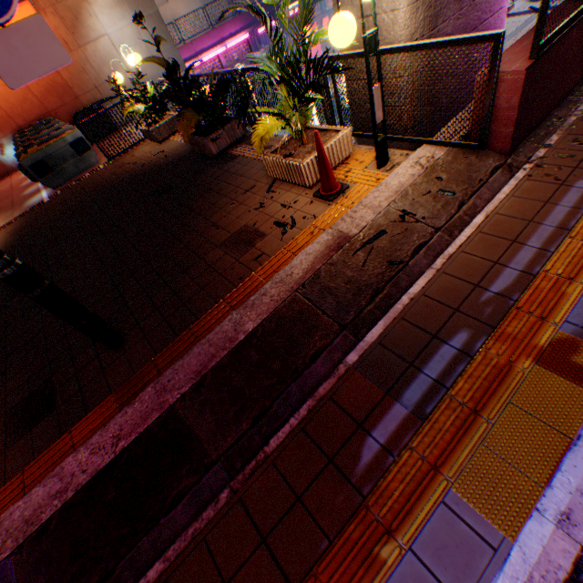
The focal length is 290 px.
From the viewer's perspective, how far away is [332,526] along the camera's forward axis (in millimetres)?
1973

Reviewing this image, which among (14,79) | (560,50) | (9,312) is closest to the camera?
(14,79)

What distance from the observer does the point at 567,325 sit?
7.55 feet

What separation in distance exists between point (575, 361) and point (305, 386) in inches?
80.5

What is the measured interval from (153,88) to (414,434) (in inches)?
438

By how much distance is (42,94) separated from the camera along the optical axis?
13750 millimetres

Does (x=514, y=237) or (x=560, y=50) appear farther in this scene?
(x=560, y=50)

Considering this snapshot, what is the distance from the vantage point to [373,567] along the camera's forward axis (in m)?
1.78

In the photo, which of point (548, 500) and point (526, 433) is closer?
point (548, 500)

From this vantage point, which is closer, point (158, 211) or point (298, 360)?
point (298, 360)

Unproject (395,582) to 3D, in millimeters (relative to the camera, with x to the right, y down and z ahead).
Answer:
(615, 1715, 1718)

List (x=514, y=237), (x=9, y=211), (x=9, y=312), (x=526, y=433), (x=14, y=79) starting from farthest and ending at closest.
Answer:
1. (x=9, y=211)
2. (x=9, y=312)
3. (x=514, y=237)
4. (x=14, y=79)
5. (x=526, y=433)

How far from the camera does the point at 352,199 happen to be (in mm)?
3947

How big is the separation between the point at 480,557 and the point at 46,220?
33.7 ft

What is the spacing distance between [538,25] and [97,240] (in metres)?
7.11

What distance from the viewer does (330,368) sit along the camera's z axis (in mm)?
2709

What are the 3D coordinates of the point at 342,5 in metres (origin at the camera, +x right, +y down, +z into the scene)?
(0.77, -4.30, 4.38)

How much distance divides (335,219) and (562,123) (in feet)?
10.8

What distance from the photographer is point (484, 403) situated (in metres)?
2.15

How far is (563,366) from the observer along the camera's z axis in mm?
2133

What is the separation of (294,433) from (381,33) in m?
5.43

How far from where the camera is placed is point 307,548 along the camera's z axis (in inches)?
76.4

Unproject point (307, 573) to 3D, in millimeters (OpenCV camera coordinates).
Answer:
(102, 1803, 1864)
